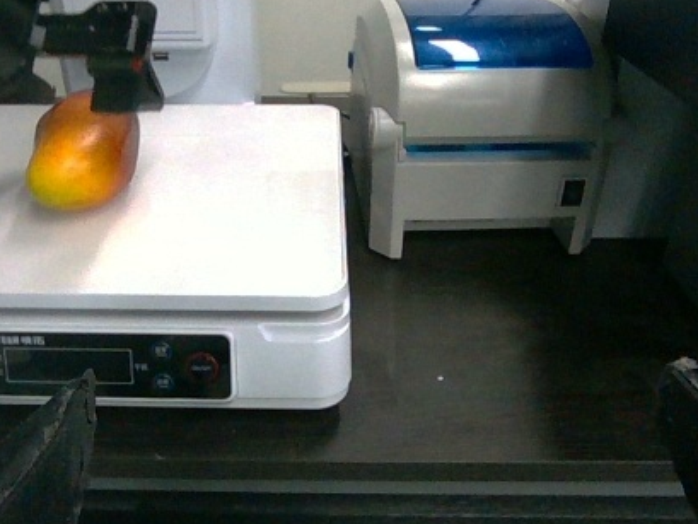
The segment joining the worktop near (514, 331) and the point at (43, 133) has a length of 32.7 cm.
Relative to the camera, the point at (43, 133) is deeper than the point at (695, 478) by 30.7 cm.
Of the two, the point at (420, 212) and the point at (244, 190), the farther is the point at (420, 212).
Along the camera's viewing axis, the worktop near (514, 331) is 47.2 cm out.
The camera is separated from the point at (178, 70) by 62.8 cm.
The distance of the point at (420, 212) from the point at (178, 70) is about 27.6 cm.
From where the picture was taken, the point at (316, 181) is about 46.1 cm away.
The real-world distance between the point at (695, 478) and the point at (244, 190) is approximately 37.9 cm.
